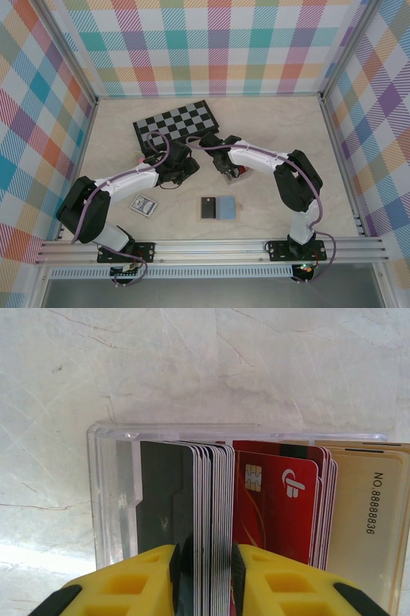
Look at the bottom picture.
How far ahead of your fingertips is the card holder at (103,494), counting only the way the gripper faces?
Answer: Approximately 41mm
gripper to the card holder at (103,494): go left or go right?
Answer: Left
